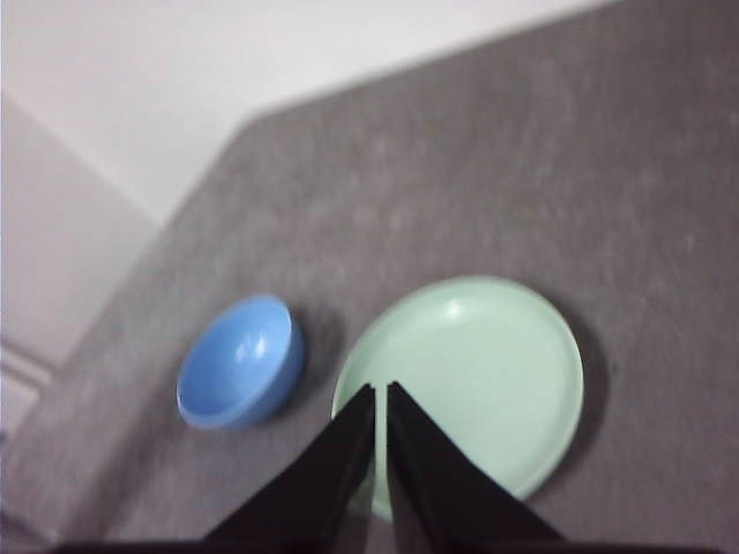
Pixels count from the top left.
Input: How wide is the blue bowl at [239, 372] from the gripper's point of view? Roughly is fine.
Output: Something like 0.13 meters.
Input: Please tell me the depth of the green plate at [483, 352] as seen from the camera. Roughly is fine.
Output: I'd estimate 0.42 meters.
